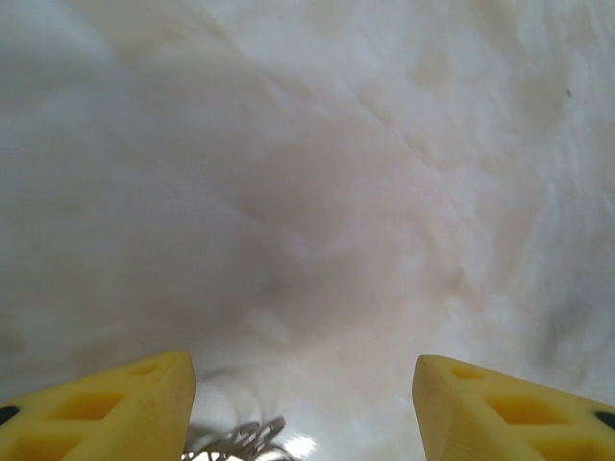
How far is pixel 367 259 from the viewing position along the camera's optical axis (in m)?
0.14

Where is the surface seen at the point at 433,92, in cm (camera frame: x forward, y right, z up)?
(15.5, 5.5, 5.8)

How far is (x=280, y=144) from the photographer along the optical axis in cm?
12.0

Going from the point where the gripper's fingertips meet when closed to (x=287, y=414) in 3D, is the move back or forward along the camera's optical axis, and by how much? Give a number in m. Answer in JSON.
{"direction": "forward", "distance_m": 0.026}

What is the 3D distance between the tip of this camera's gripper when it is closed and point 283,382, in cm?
2.9

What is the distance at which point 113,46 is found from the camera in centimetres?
9.7

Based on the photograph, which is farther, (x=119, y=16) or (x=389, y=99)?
(x=389, y=99)

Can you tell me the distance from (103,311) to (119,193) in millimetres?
30

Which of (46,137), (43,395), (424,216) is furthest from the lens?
(424,216)

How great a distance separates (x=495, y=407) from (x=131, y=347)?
0.09 m

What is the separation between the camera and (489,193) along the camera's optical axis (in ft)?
0.56

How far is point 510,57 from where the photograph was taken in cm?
18.3

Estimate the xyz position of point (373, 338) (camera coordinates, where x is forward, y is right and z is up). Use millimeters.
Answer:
(137, 26, -38)

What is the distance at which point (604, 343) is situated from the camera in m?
0.22

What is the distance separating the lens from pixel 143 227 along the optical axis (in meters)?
0.10

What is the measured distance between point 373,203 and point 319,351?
56 mm

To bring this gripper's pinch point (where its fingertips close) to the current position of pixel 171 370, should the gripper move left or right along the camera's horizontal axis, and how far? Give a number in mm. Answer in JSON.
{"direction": "left", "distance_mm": 28}

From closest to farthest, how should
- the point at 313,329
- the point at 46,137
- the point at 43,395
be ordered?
the point at 43,395
the point at 46,137
the point at 313,329

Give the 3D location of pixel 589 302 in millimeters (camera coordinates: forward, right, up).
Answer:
(215, 166, -39)

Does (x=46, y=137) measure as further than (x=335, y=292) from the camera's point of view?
No

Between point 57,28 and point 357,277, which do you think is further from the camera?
point 357,277

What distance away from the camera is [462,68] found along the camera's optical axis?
165 millimetres

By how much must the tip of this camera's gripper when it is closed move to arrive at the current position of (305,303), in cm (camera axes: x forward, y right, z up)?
(3.0, 0.0, 1.2)

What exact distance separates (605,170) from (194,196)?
250 millimetres

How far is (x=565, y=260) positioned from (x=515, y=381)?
0.538ft

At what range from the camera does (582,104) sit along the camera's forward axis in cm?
21.6

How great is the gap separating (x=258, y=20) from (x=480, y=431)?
0.12 metres
